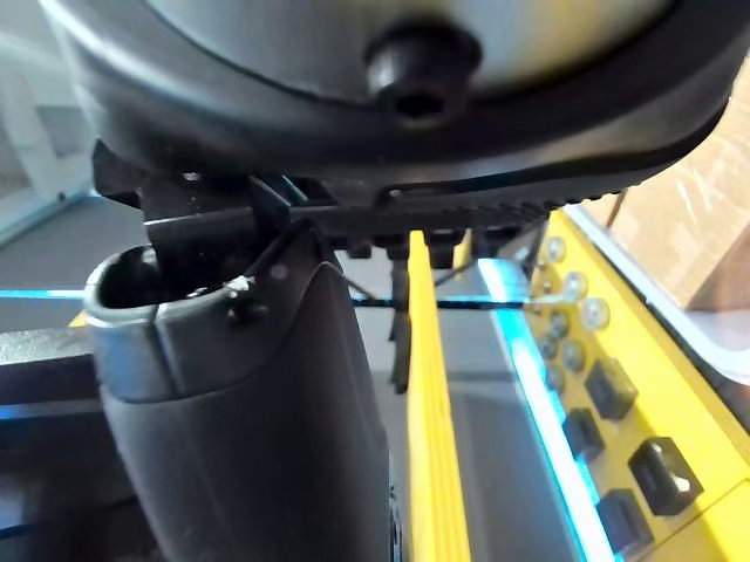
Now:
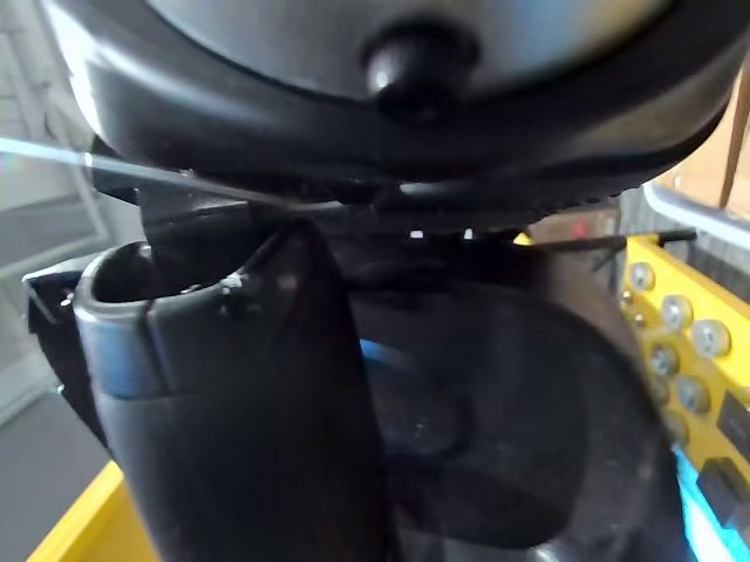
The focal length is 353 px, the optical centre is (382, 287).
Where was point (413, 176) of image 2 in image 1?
on the gripper
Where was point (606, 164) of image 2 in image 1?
on the gripper
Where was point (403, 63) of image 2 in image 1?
on the gripper
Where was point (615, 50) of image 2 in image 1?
on the gripper
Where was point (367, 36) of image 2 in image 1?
on the gripper
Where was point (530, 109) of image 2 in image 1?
on the gripper
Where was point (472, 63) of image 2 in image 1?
on the gripper
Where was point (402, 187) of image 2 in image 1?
on the gripper
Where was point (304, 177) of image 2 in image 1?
on the gripper
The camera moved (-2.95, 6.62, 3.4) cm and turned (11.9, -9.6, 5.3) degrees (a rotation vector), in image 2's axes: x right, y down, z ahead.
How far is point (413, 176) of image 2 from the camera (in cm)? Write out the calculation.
Same point in image 1: it moves with the camera, so can't triangulate
Depth by eye ≈ 5.7 cm
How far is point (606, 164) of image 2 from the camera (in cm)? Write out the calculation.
Same point in image 1: it moves with the camera, so can't triangulate
Depth by eye ≈ 5.8 cm
